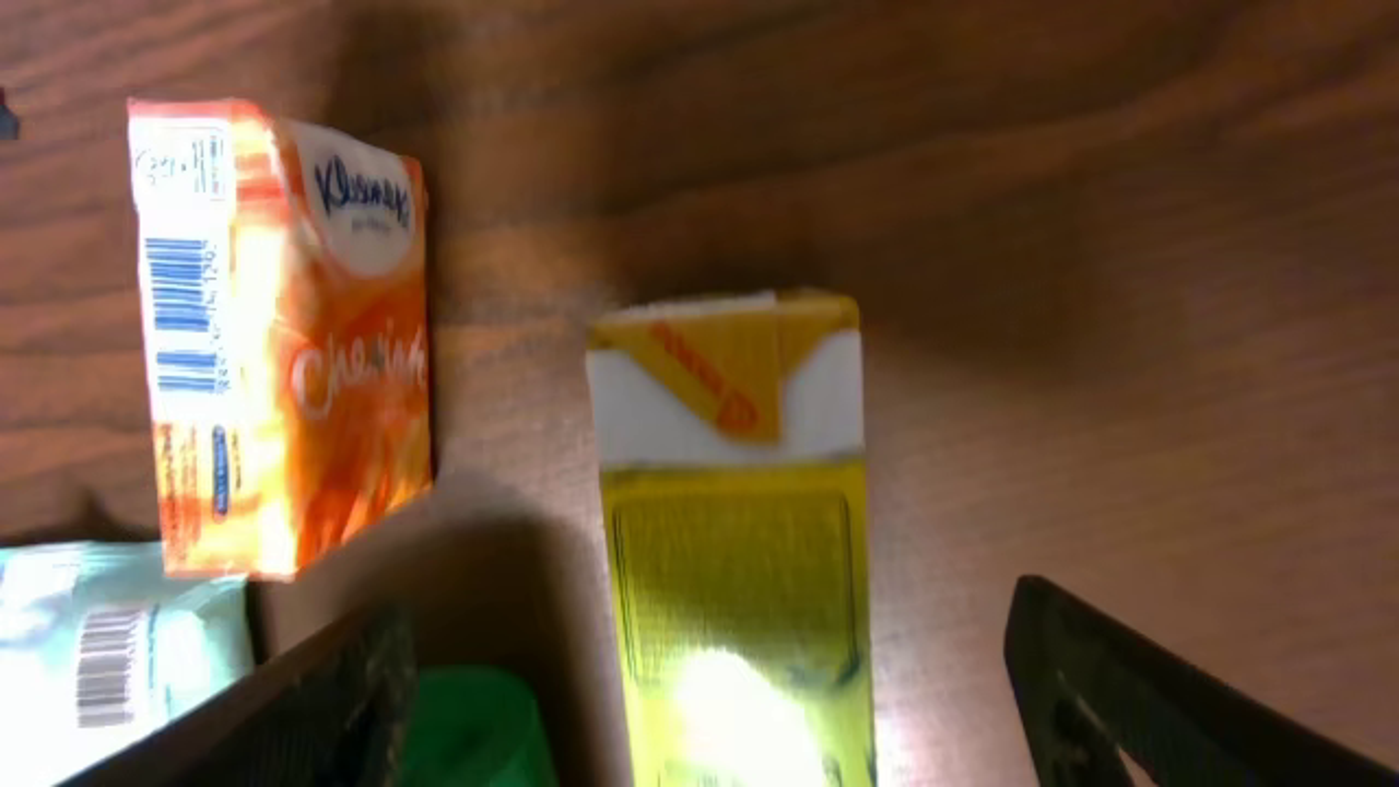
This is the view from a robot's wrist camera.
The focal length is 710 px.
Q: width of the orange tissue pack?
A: Just about 5.0 centimeters.
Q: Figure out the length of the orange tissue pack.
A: My estimate is 7.1 centimeters.
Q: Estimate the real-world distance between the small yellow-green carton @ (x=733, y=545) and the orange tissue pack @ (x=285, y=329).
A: Roughly 7.6 centimeters in a straight line.
